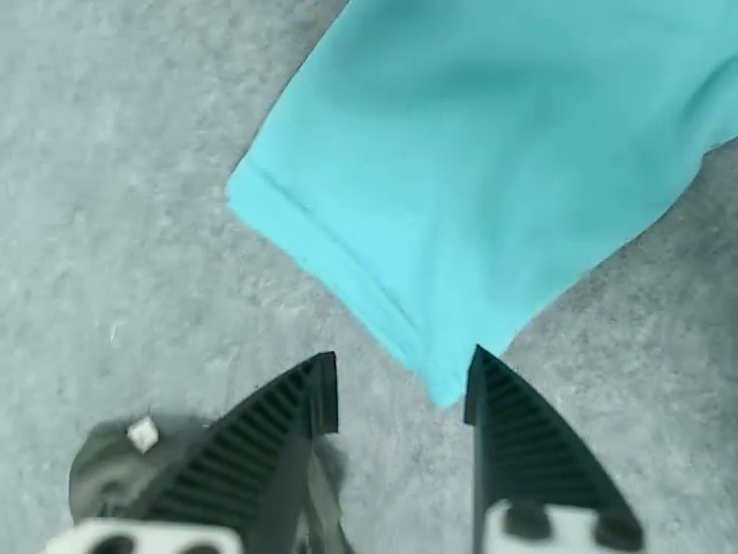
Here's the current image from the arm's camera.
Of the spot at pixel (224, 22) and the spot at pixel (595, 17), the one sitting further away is the spot at pixel (224, 22).
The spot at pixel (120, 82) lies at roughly 0.263 metres from the camera.
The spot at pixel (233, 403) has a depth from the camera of 0.285 metres.
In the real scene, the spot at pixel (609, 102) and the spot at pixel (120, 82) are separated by 0.229 metres, point to point.
